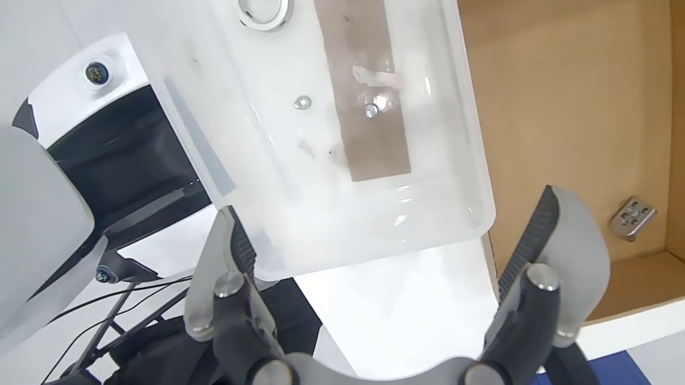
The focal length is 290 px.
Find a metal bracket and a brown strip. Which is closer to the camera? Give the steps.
Metal bracket: pixel (632, 216), depth ~ 29.0 cm
Brown strip: pixel (353, 47), depth ~ 25.3 cm
Depths: 25.3 < 29.0
Closer: brown strip
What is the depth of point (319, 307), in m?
0.37
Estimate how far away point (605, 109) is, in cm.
26.6
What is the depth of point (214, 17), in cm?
24.3
